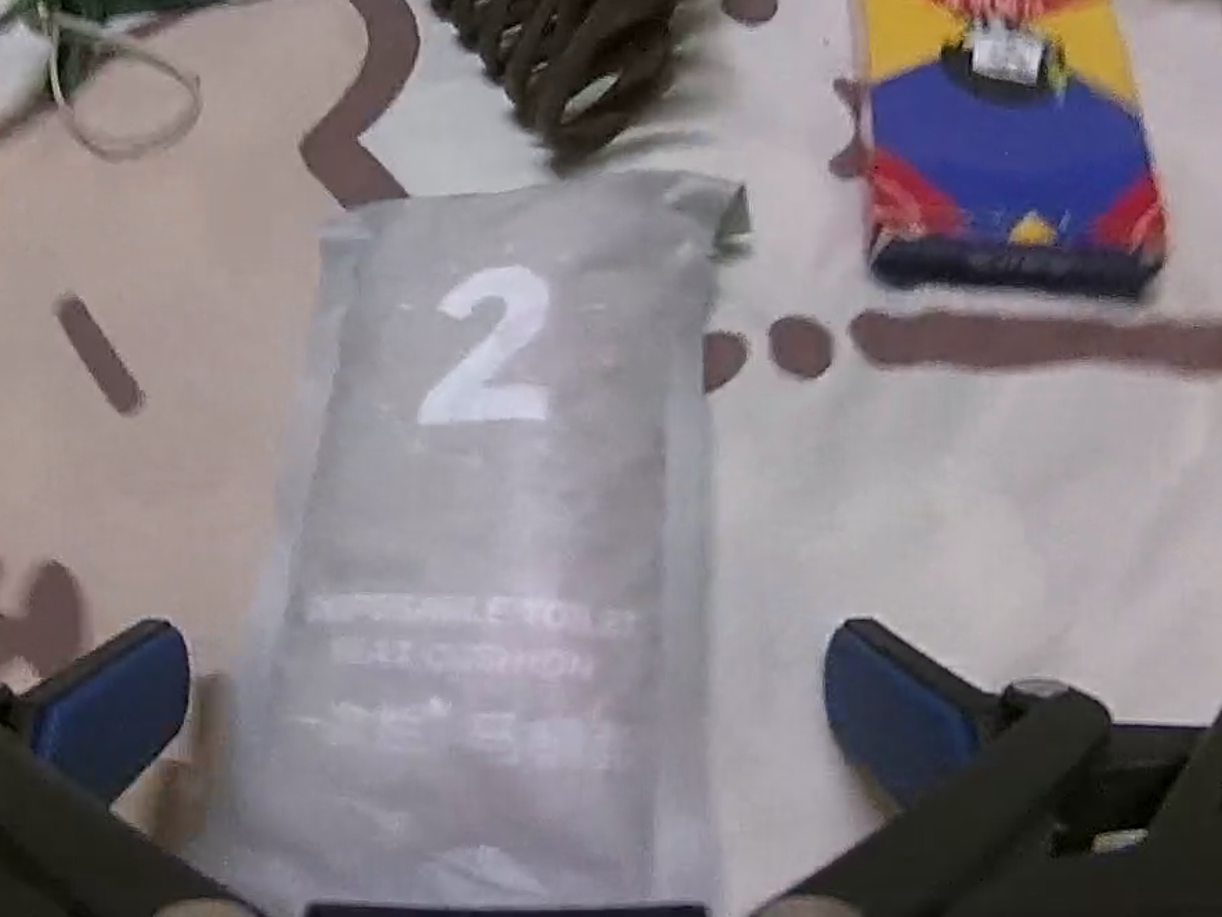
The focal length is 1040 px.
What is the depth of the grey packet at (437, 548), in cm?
17.6
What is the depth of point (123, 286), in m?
0.207
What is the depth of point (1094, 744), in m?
0.075
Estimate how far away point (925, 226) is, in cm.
17.5
